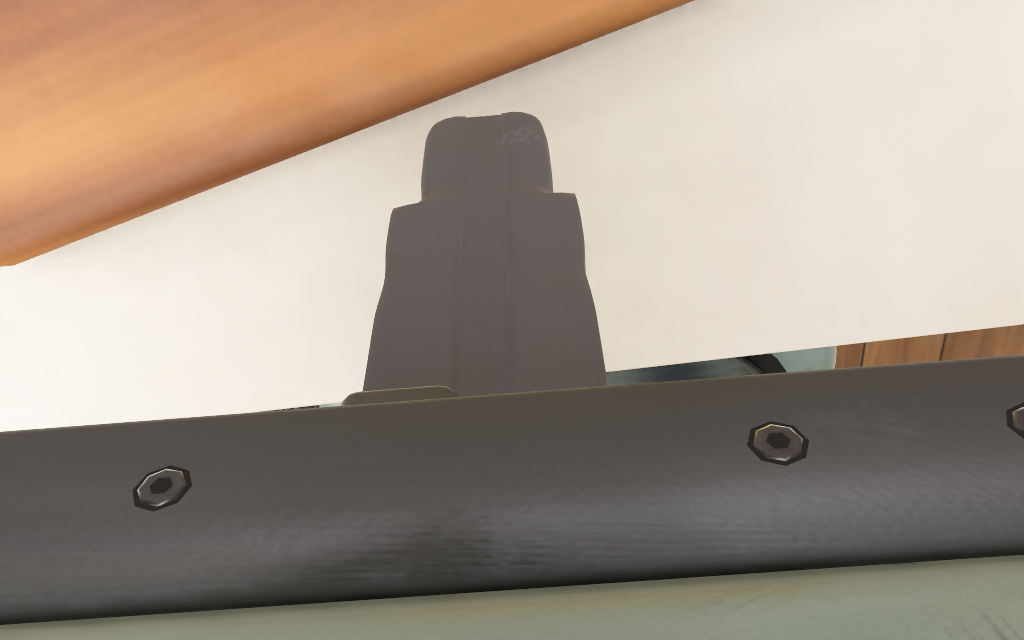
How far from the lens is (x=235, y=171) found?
0.736 feet

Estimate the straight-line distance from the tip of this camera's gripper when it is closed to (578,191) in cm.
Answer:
9.6

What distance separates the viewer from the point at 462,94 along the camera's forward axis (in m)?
0.236

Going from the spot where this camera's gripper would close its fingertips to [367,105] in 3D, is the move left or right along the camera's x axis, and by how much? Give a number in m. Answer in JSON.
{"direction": "left", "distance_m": 0.031}

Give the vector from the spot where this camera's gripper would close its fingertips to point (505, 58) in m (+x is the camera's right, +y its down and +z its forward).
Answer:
(0.003, -0.034, 0.049)

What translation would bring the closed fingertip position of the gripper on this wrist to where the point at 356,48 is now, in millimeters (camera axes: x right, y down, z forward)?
(-32, -35, 45)

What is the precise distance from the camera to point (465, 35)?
0.206 meters

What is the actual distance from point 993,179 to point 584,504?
0.786 feet

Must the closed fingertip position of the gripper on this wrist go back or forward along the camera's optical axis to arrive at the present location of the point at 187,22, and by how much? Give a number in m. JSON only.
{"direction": "forward", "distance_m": 0.040}

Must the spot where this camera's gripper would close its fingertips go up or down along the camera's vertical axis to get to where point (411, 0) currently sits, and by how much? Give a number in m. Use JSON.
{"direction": "up", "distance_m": 0.044}

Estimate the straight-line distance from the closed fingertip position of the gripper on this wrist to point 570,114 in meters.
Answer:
0.087

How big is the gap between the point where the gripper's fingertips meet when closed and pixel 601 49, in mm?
86

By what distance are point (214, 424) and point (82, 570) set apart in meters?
0.016

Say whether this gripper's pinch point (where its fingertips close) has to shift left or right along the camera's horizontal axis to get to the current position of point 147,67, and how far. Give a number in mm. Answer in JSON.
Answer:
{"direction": "left", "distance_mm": 80}

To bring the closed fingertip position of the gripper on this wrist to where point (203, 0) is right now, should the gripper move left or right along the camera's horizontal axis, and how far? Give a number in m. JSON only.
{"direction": "left", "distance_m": 0.065}

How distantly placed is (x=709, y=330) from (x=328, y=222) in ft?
0.405

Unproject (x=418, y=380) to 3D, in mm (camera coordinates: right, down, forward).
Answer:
(-10, 7, 100)

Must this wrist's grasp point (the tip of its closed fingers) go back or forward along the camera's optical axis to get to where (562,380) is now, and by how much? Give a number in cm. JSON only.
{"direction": "back", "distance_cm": 6.3}

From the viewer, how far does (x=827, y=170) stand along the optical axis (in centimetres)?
25.5

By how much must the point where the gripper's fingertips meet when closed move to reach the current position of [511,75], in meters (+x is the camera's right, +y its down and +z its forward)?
(0.004, -0.036, 0.073)
